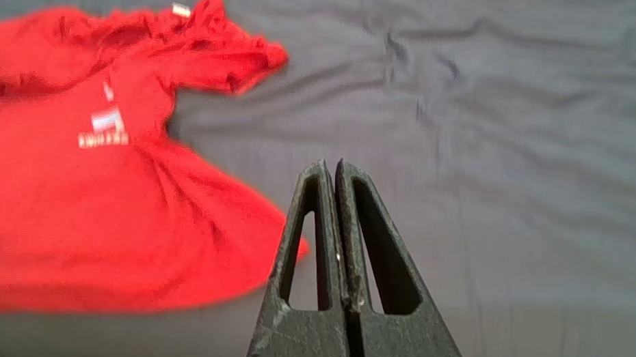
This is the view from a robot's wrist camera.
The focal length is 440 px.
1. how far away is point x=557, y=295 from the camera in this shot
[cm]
Approximately 47.6 centimetres.
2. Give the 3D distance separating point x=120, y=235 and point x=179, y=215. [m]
Approximately 0.069 metres.
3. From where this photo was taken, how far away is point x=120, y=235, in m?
Approximately 0.484 metres.
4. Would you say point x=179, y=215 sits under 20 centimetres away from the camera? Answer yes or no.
No.
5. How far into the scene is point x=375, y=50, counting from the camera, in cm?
Approximately 67.7 centimetres.
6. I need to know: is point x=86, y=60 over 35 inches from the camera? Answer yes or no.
No.
